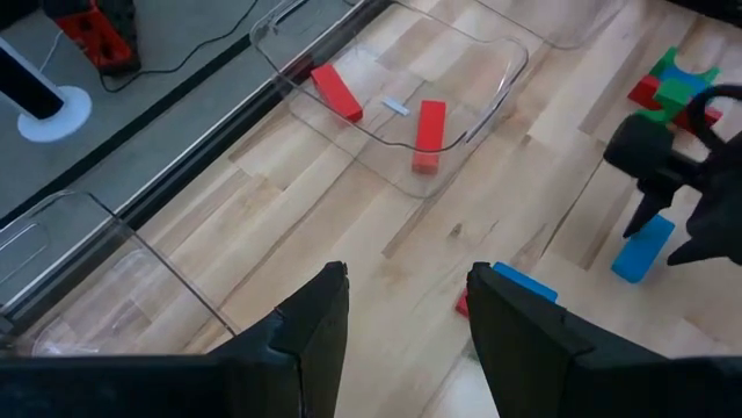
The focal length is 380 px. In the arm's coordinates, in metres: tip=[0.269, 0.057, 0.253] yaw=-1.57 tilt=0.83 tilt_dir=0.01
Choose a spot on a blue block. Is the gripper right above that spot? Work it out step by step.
Blue block: pixel (640, 251)
Where the gripper would land: (391, 366)
Error right in the picture: about 0.244 m
Error up in the picture: about 0.099 m
Picture right, in the arm's axes = (cos(yaw), sin(yaw)) = (cos(-1.57), sin(-1.57)) = (0.001, -1.000)
Picture up, in the arm's axes = (-sin(yaw), cos(yaw)) = (1.000, 0.001)
Move = error right * picture right + error up * picture up = 0.244 * (0.001, -1.000) + 0.099 * (1.000, 0.001) = (0.099, -0.244) m
New position = tip + move = (0.269, 0.057) + (0.099, -0.244) = (0.368, -0.187) m
Length of the move = sqrt(0.099^2 + (-0.244)^2) = 0.263 m
Lined up (within 0.02 m)? 0.263 >= 0.02, so no
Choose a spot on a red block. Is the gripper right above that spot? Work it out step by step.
Red block: pixel (333, 91)
Where the gripper would land: (391, 366)
Error right in the picture: about -0.064 m
Error up in the picture: about 0.311 m
Picture right, in the arm's axes = (cos(yaw), sin(yaw)) = (cos(-1.57), sin(-1.57)) = (0.001, -1.000)
Picture up, in the arm's axes = (-sin(yaw), cos(yaw)) = (1.000, 0.001)
Move = error right * picture right + error up * picture up = -0.064 * (0.001, -1.000) + 0.311 * (1.000, 0.001) = (0.311, 0.064) m
New position = tip + move = (0.269, 0.057) + (0.311, 0.064) = (0.580, 0.121) m
Length of the move = sqrt(0.311^2 + 0.064^2) = 0.318 m
Lined up (within 0.02 m)? 0.318 >= 0.02, so no
